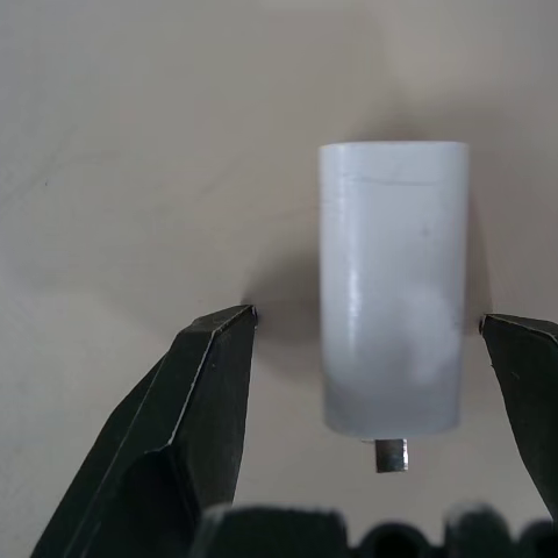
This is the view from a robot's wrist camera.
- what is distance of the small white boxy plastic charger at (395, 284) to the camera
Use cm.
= 8.2
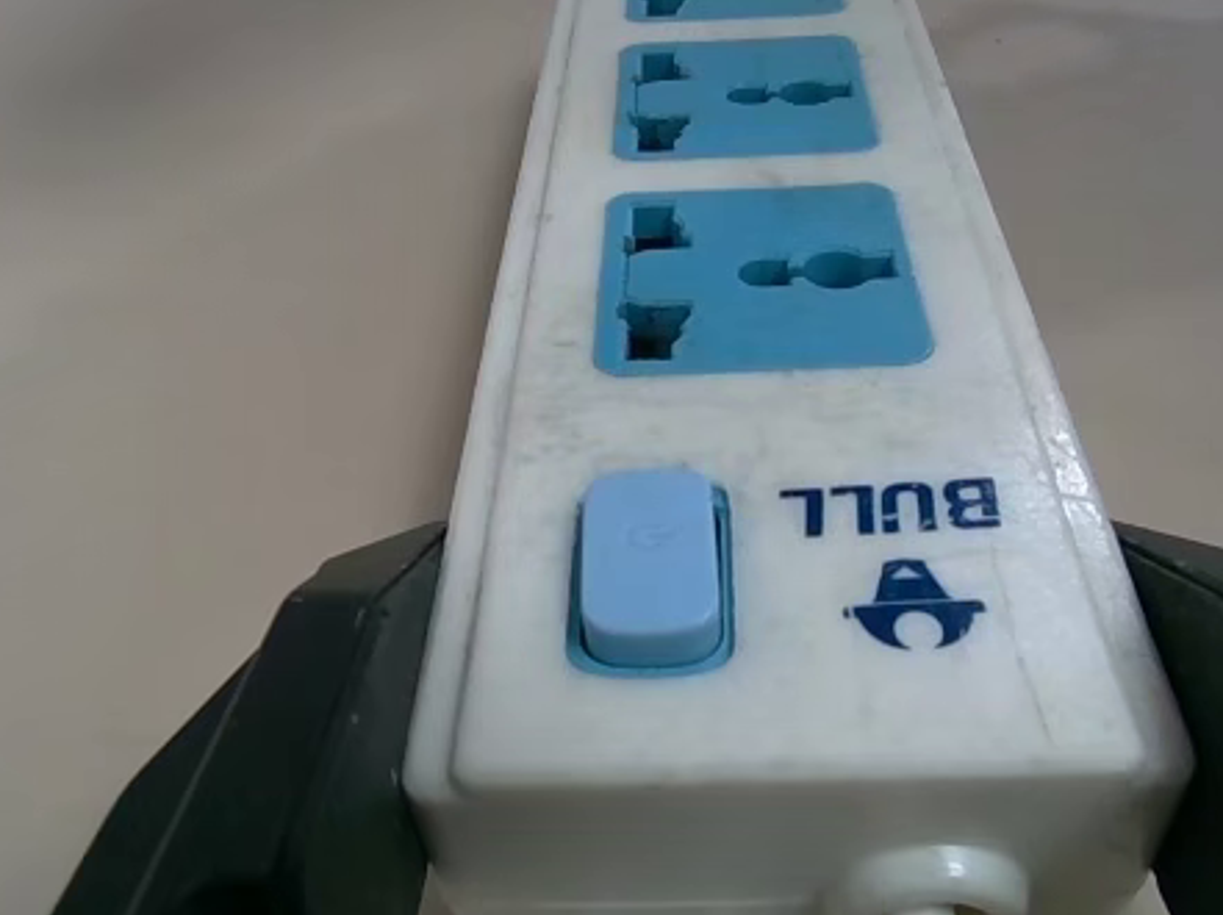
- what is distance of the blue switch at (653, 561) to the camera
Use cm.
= 8.2
